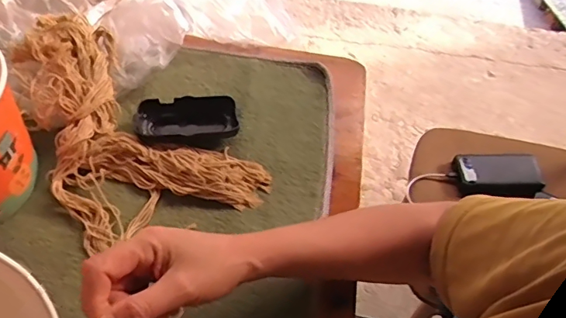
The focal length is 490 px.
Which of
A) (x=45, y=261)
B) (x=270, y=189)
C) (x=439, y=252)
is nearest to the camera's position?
(x=439, y=252)

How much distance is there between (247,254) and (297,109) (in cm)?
24.7

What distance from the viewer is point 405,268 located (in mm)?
444

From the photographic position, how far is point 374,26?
1.719 meters

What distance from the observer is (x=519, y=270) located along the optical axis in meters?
0.310

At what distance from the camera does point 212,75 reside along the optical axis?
0.596 metres

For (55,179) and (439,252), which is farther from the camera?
(55,179)

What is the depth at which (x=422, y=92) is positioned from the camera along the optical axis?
1565 mm

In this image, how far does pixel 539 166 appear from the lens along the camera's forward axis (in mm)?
910

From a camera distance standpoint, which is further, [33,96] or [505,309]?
[33,96]

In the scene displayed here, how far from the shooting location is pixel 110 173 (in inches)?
19.85

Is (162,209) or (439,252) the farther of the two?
(162,209)

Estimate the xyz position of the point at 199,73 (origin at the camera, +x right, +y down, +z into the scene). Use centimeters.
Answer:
(-10.3, -10.5, 59.8)

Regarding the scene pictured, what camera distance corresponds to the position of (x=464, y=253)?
372 mm

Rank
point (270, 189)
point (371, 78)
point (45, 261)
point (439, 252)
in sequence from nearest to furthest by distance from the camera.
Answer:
point (439, 252), point (45, 261), point (270, 189), point (371, 78)

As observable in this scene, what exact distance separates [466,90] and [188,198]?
4.329 ft

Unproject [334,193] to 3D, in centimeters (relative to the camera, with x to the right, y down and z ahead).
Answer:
(5.6, 3.7, 52.7)

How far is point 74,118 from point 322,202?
27.4 centimetres

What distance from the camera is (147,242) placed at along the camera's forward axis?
1.074 feet

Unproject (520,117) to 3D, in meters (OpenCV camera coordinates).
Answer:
(0.757, -0.132, 1.548)

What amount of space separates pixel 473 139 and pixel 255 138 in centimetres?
56.6

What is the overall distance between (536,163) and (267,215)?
64.5cm

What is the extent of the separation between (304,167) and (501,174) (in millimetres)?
518
